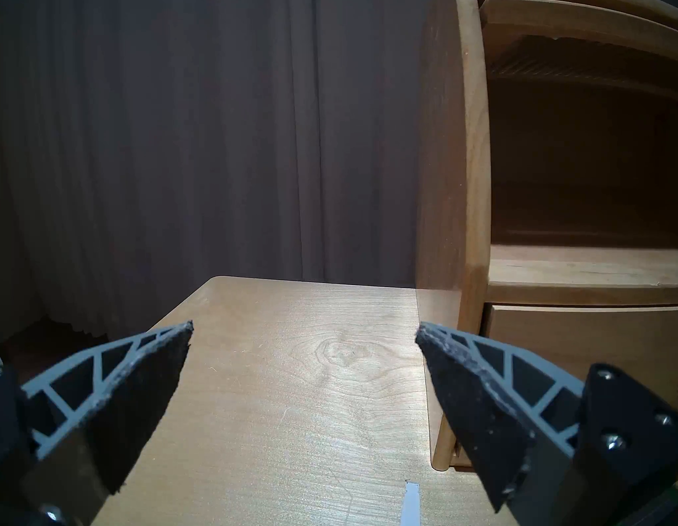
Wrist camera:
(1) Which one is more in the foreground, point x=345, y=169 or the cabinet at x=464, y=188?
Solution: cabinet at x=464, y=188
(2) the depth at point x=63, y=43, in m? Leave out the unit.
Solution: 0.999
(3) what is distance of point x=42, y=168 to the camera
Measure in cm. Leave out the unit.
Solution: 120.7
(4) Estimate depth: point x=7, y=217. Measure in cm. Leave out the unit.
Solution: 129.5
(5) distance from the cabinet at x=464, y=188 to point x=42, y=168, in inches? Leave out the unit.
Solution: 71.2
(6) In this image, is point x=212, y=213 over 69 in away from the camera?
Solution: no
